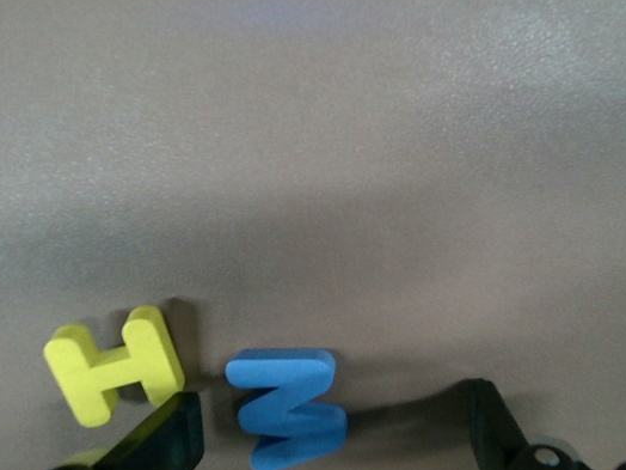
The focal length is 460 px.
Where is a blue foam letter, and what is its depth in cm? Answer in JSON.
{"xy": [298, 428], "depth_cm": 14.5}
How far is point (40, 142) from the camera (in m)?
0.14
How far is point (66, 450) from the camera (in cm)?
15.2
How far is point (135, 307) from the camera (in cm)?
14.4
